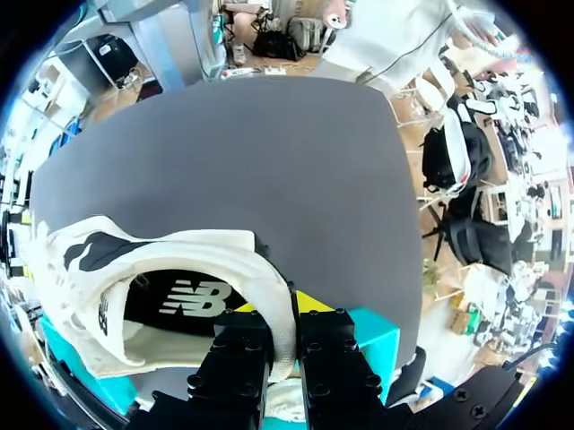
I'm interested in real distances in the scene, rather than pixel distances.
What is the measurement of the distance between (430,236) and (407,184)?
3.860ft

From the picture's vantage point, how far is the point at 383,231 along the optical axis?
1.426 ft

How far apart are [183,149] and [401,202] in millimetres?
573

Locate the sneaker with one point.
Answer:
(179, 279)

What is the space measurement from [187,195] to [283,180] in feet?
0.70

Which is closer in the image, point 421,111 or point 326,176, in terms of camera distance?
point 326,176

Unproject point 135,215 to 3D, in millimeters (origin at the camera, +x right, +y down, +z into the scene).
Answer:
(-352, -10, 346)

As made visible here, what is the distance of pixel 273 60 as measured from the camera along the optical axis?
124.6 cm

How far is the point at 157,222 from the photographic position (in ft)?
1.17

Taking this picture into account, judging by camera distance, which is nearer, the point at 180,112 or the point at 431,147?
the point at 180,112

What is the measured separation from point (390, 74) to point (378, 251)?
0.70m

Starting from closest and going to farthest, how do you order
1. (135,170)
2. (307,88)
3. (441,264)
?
(135,170), (307,88), (441,264)

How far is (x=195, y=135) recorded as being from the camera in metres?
0.38

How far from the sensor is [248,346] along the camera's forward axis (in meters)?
0.07

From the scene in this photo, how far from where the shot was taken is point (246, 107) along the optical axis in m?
0.40

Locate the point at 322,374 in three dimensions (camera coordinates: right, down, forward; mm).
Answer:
(14, 58, 53)

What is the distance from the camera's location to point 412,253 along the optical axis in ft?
1.47

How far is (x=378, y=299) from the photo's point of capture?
42.1 centimetres
